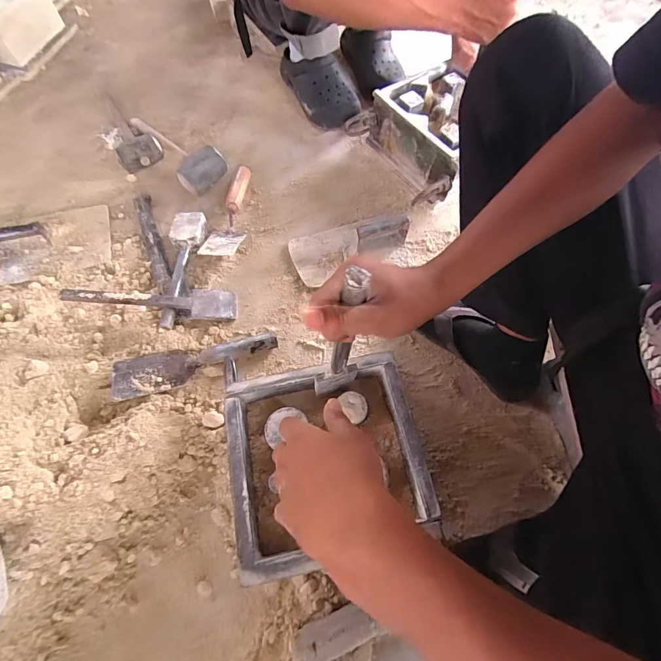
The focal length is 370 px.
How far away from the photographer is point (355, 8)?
0.539 meters

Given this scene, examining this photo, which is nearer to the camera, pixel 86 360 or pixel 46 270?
pixel 86 360

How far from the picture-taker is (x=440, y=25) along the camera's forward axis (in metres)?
0.566

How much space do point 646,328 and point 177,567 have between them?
0.617 m

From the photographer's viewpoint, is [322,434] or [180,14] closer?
[322,434]

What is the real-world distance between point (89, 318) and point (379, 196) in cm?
62.8

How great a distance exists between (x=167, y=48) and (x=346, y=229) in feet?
2.472

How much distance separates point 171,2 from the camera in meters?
1.056

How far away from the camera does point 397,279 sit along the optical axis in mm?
301

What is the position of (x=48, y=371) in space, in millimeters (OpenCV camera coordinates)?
(-449, 65, 580)

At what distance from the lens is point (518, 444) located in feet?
1.967

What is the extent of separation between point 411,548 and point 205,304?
560 mm

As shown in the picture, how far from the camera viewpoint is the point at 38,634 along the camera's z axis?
1.543ft

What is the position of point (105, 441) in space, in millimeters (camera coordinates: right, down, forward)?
(-323, 159, 525)

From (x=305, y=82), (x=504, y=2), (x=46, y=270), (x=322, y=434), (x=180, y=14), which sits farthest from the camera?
(x=180, y=14)

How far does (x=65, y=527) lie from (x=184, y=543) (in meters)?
0.157

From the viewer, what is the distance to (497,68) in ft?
1.295

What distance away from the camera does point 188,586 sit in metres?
0.515

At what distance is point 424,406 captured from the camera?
0.620m

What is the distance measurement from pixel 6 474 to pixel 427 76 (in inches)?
40.20

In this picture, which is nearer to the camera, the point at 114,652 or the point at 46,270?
the point at 114,652

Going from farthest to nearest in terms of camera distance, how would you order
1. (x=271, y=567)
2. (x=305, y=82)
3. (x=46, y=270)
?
(x=305, y=82), (x=46, y=270), (x=271, y=567)

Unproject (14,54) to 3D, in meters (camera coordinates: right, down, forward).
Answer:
(-0.761, -0.663, 0.879)
